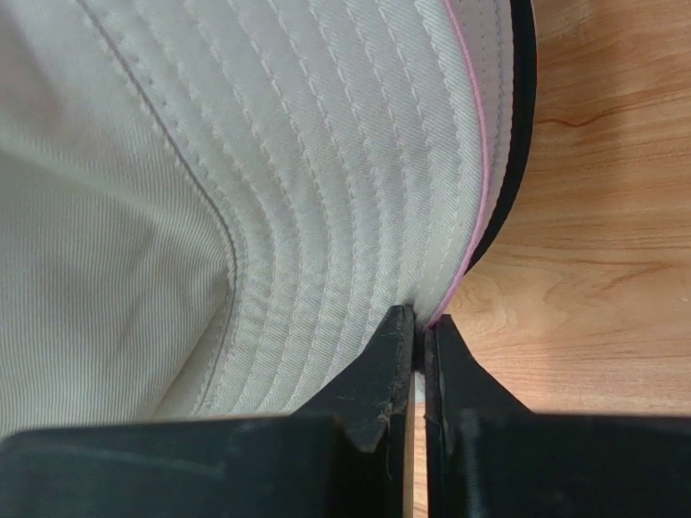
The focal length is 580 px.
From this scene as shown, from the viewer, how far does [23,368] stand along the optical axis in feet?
0.633

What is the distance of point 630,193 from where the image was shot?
214 mm

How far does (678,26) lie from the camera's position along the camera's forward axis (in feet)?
0.658

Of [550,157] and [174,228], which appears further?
[550,157]

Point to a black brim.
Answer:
(516, 100)

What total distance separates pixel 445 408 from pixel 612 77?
19.0 centimetres

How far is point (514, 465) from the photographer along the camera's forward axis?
3.2 cm

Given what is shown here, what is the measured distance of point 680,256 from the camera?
0.656 ft

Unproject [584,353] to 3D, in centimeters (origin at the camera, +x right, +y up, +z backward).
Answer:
(9.9, -4.0, -22.7)

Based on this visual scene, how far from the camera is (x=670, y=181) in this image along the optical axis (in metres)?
0.203

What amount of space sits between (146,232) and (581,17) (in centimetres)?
19.0

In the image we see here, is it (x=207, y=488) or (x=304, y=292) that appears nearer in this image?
(x=207, y=488)

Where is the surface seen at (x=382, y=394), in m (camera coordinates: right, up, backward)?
(0.006, -0.021, -0.091)

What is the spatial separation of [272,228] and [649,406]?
157mm

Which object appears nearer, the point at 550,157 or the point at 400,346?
the point at 400,346

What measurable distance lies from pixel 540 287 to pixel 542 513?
22.5cm

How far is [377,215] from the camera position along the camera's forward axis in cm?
15.9

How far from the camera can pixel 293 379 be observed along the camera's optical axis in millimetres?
177
